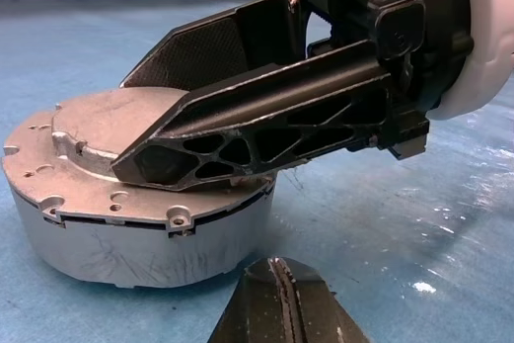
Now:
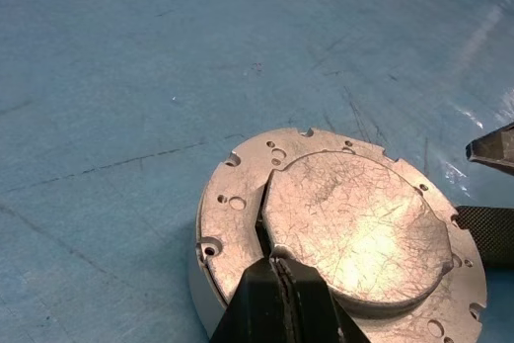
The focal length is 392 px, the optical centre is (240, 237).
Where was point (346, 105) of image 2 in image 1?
hidden
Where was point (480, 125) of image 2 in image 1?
hidden
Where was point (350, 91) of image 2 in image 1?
hidden
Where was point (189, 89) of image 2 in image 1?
hidden
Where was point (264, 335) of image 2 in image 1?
on the gripper
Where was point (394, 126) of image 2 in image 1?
hidden
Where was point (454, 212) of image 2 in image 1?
hidden
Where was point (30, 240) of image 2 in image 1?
out of view
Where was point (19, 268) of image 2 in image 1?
out of view
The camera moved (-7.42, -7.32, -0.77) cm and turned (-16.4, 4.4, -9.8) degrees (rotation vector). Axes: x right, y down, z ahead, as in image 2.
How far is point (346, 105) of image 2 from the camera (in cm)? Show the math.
In image 1: hidden, so can't triangulate
Depth ≈ 23.6 cm
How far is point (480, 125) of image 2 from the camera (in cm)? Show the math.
In image 1: hidden, so can't triangulate
Depth ≈ 27.0 cm
